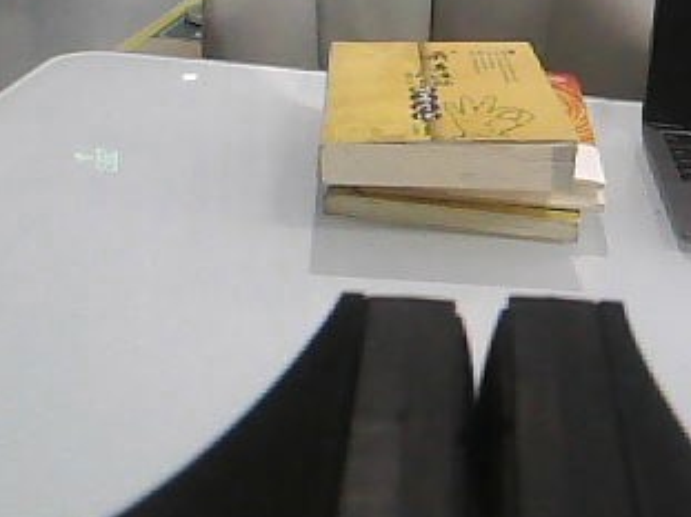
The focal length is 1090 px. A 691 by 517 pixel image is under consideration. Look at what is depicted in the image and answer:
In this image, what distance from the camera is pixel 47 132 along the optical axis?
0.755 metres

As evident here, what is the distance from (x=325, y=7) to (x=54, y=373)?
70.0cm

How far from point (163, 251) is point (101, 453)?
176 mm

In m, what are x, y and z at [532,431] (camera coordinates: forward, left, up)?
(0.089, -0.015, -0.014)

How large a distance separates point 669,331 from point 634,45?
592 mm

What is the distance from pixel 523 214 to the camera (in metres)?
0.626

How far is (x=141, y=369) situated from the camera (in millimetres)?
501

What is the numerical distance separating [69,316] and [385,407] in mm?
463

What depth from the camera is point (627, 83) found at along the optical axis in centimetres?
107.4

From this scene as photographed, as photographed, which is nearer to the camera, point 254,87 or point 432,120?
point 432,120

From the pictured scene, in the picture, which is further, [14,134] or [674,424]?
[14,134]

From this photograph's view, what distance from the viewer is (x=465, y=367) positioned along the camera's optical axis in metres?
0.105

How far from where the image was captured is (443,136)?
1.952 feet

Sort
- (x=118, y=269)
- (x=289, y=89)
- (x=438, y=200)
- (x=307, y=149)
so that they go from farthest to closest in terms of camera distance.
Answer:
(x=289, y=89) → (x=307, y=149) → (x=438, y=200) → (x=118, y=269)

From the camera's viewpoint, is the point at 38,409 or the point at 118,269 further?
the point at 118,269

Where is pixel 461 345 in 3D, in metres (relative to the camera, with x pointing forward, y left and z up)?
(0.108, -0.011, -0.009)

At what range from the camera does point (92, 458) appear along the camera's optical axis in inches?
17.50

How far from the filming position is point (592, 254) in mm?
621

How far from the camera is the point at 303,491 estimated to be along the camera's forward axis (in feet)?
0.273

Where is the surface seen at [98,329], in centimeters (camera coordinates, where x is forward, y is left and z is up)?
(53.0, 11.2, -3.1)

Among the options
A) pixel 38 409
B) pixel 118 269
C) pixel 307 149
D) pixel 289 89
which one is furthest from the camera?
pixel 289 89

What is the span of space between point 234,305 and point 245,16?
57.5cm

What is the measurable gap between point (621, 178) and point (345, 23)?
48.6 centimetres
